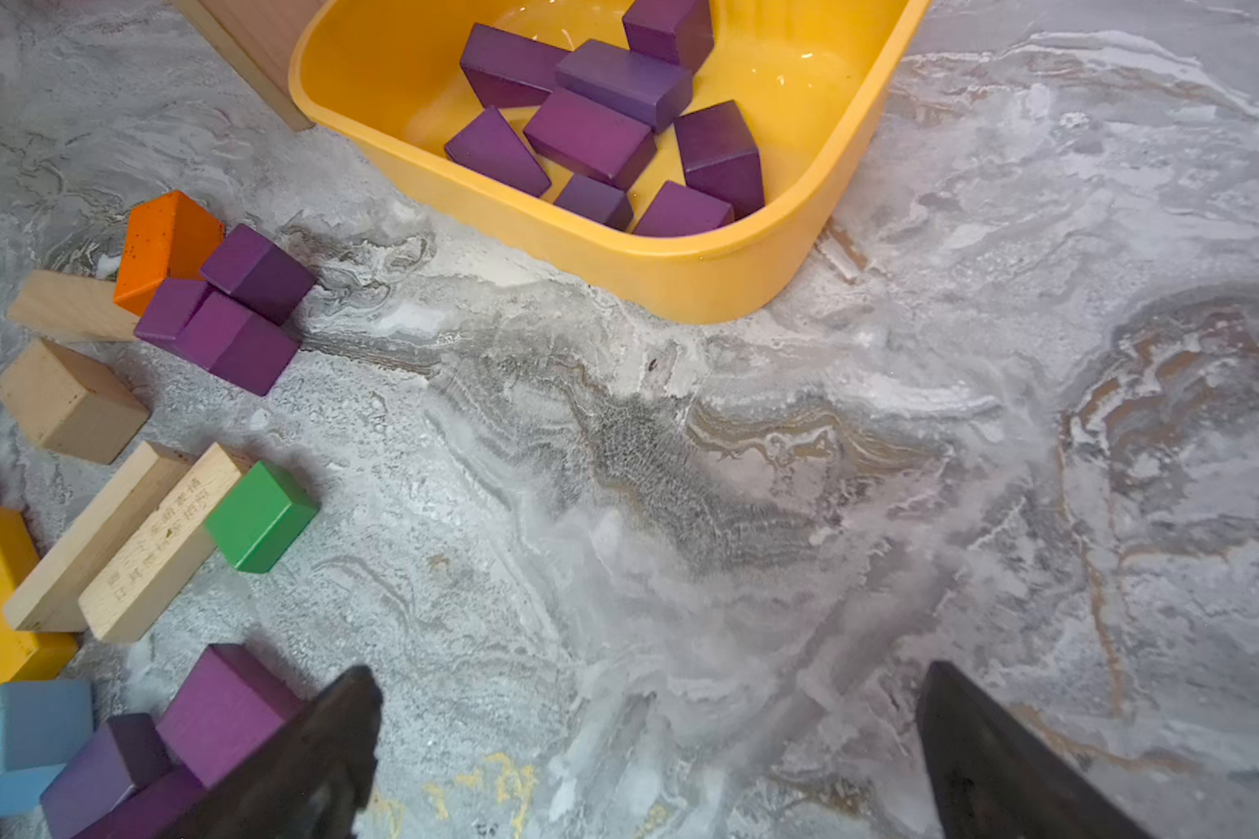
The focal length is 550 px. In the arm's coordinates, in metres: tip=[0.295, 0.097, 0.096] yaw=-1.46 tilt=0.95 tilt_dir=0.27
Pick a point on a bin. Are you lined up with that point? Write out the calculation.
Bin: pixel (702, 284)
Spot straight below the gripper: (703, 690)
Gap right in the picture ≈ 0.010 m
Gap up in the picture ≈ 0.108 m
Picture right, in the arm's axes = (cos(yaw), sin(yaw)) = (cos(-1.46), sin(-1.46)) = (0.111, -0.994)
Picture up, in the arm's axes = (-sin(yaw), cos(yaw)) = (0.994, 0.111)
Move = gap right × picture right + gap up × picture up = 0.010 × (0.111, -0.994) + 0.108 × (0.994, 0.111) = (0.108, 0.002) m
Goal = tip + move = (0.295, 0.097) + (0.108, 0.002) = (0.403, 0.099) m
Distance to move = √(0.108² + 0.002²) = 0.108 m
Lined up (within 0.02 m)? 0.108 ≥ 0.02, so no
